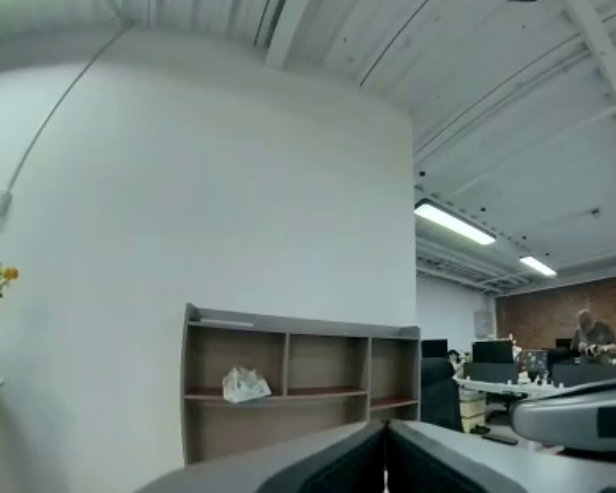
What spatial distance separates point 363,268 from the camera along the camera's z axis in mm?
1043

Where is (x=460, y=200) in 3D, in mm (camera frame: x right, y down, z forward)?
(1661, -602, 2346)

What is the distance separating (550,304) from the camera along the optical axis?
3017 mm

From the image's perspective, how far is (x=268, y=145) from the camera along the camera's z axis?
1125 mm

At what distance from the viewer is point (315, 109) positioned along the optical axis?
130.0 cm

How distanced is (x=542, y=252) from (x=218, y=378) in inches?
184.93

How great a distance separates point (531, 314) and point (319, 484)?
5701 mm

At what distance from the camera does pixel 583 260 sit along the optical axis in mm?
2413

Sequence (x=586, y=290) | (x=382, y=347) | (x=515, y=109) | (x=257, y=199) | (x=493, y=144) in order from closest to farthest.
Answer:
(x=382, y=347), (x=257, y=199), (x=515, y=109), (x=493, y=144), (x=586, y=290)

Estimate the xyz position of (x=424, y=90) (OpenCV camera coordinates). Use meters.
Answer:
(0.701, -1.119, 1.429)

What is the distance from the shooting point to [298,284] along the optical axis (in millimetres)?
940

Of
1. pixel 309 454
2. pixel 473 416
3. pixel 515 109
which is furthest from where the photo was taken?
pixel 473 416

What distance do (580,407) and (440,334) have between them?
4.358 m

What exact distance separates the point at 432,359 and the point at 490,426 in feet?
8.252

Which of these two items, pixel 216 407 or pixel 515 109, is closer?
pixel 216 407

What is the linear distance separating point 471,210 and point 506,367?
1.947 m

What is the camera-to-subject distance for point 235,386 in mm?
608

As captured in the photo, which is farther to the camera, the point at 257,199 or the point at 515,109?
the point at 515,109

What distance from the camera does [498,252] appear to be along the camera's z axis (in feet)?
10.146

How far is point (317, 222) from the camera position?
1057 mm

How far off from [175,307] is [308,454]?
2.875 ft

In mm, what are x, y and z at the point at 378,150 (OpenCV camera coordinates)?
(379, -571, 1342)

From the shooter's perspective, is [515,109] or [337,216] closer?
[337,216]
